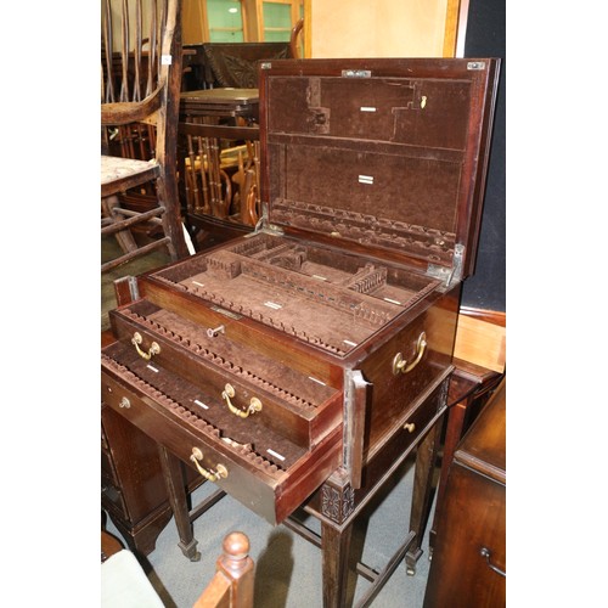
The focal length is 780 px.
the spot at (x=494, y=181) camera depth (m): 1.71
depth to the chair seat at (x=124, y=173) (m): 2.02
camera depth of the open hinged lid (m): 1.68
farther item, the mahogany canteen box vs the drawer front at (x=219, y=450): mahogany canteen box
